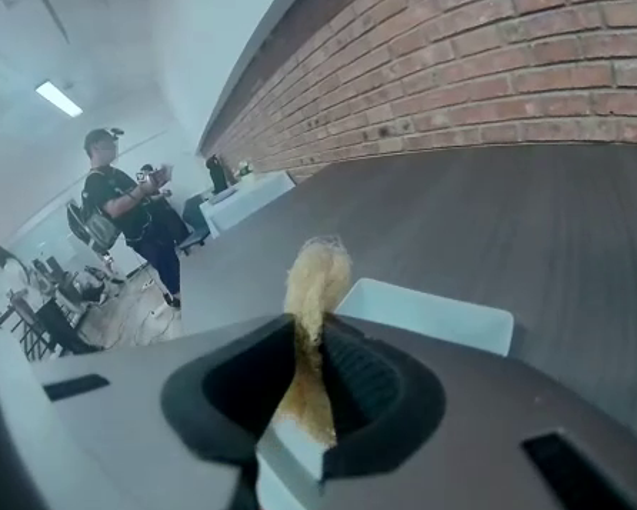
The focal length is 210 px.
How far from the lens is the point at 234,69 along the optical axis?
82.2cm

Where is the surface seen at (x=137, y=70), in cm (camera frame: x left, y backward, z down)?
(278.2, -187.4, -266.9)

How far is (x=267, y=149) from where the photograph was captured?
1.36 m

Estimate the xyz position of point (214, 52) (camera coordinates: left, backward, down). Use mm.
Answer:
(590, -807, -1129)

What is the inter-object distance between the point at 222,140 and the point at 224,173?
619 mm

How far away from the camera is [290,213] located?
63.4cm

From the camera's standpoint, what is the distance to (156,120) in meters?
2.72

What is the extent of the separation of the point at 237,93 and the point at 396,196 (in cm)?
139.3

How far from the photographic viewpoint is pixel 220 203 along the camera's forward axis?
4.371ft

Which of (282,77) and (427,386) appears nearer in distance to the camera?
(427,386)

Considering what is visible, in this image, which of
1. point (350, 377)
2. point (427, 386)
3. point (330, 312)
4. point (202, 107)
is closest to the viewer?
point (427, 386)

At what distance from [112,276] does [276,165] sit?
407.8 centimetres

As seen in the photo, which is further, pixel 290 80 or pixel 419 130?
pixel 290 80

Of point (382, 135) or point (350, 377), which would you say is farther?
point (382, 135)

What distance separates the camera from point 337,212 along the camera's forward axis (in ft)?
1.69

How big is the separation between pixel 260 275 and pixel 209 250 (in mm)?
343

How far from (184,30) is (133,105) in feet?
9.41

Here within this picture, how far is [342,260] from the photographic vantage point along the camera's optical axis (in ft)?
0.42

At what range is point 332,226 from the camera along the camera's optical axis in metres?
0.47

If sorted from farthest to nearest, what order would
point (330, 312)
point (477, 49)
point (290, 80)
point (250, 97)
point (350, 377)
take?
point (250, 97) → point (290, 80) → point (477, 49) → point (330, 312) → point (350, 377)

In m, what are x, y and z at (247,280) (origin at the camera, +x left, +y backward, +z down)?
(0.142, -0.429, 0.055)

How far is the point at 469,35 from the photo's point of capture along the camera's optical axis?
27.7 cm

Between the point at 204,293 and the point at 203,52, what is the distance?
1510 mm
